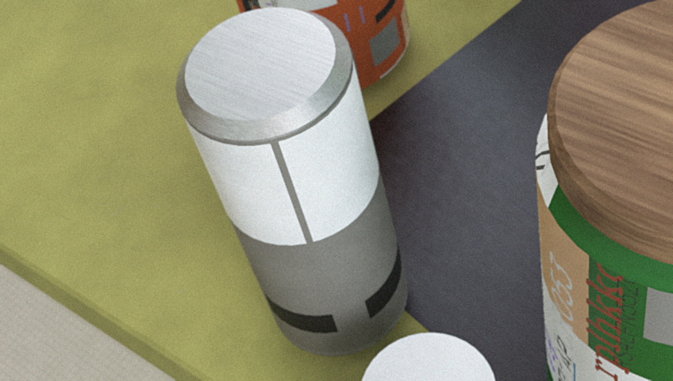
Please identify which of the spot at pixel 601,25 and the spot at pixel 356,54 is nearest the camera. -> spot at pixel 601,25
Along the viewing direction, how far away is the can at 298,175? Measure in centimetres. Just the number. -> 30.9
Is the spot at pixel 294,259 at a shallower depth than the spot at pixel 33,336? Answer yes or no. -> yes
